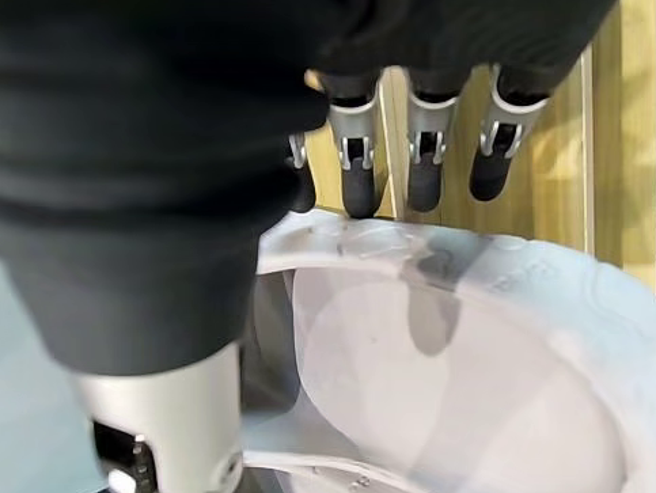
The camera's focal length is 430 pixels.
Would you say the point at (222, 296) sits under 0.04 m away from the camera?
Nope

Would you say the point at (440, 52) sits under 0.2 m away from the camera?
Yep

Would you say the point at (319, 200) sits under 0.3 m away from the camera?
Yep

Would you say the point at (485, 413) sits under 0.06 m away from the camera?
Nope

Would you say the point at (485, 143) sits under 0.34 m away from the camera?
Yep

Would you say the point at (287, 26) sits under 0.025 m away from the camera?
Nope

